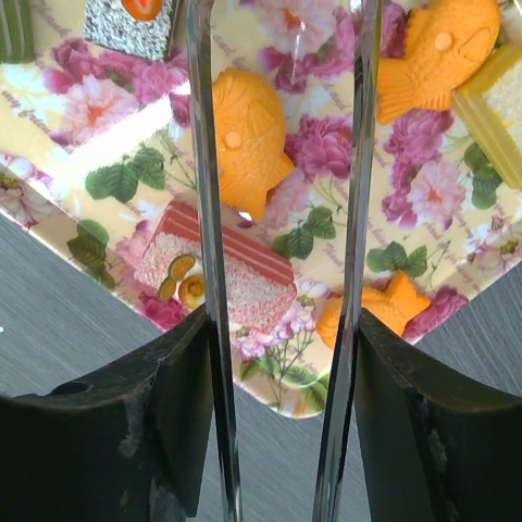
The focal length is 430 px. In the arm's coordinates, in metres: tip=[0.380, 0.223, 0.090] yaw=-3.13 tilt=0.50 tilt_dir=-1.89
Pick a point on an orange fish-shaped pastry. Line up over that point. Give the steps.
Orange fish-shaped pastry: pixel (450, 35)
Going straight down, the gripper lands at: (268, 263)
Offset right in the picture ≈ 0.075 m
Offset up in the picture ≈ 0.092 m
Picture right, in the arm's axes = (cos(yaw), sin(yaw)) = (cos(-3.13), sin(-3.13)) = (-1.000, -0.012)
Picture up, in the arm's axes = (-sin(yaw), cos(yaw)) = (0.012, -1.000)
Move = offset right × picture right + offset up × picture up = 0.075 × (-1.000, -0.012) + 0.092 × (0.012, -1.000) = (-0.074, -0.093) m
New position = tip + move = (0.380, 0.223) + (-0.074, -0.093) = (0.306, 0.130) m
Distance to move = √((-0.074)² + (-0.093)²) = 0.119 m
Lined up before moving (within 0.02 m)? 0.119 ≥ 0.02, so no
